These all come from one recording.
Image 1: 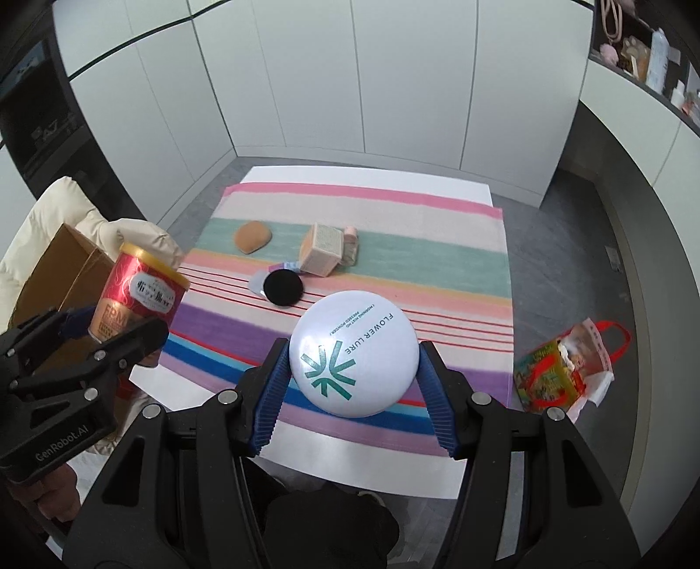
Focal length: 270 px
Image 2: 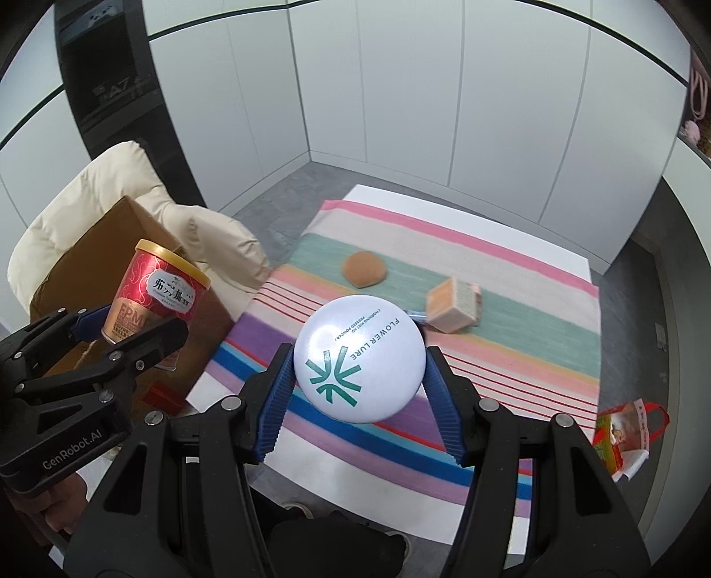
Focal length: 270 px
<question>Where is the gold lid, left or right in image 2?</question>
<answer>left</answer>
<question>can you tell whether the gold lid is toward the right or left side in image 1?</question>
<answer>left</answer>
